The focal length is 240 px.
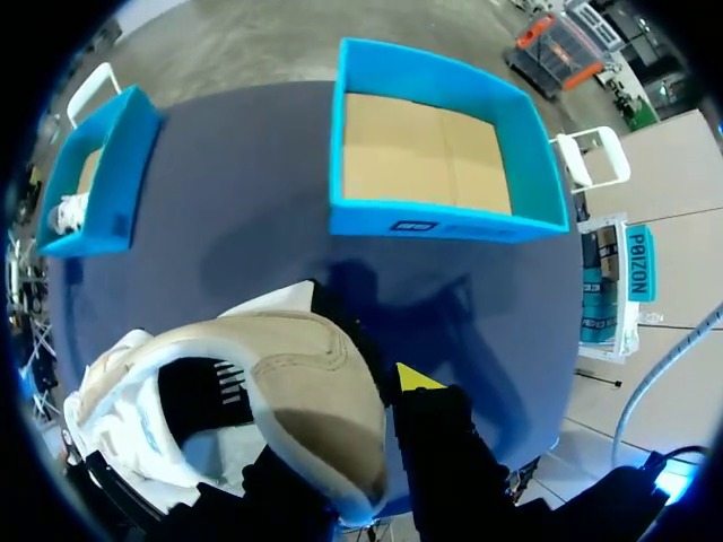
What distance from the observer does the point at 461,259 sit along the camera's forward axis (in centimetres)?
39.9

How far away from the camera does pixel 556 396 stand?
467 millimetres

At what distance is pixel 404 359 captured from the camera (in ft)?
1.216

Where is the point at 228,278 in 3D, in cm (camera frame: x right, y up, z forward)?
(-22.7, -0.1, 31.3)

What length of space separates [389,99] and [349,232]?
295mm

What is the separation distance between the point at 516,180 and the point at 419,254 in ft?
0.904

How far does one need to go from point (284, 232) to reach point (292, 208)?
0.039 m

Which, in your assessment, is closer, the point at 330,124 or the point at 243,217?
the point at 243,217

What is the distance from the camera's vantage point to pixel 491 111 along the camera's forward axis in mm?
383

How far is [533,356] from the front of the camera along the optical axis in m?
0.441

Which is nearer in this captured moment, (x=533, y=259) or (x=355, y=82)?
(x=355, y=82)

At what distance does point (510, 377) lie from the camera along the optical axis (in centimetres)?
42.3

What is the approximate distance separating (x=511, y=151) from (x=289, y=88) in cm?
47.6

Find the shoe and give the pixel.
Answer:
(295, 385)

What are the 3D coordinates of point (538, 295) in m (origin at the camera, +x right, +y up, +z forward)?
(0.361, -0.040, 0.445)

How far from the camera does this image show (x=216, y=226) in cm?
30.9

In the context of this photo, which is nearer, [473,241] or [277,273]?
[277,273]

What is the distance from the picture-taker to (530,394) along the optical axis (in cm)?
44.0
